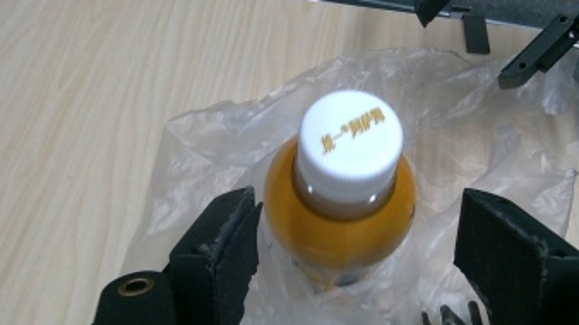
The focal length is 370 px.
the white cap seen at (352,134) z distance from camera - 0.103m.
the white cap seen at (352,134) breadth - 0.028m.
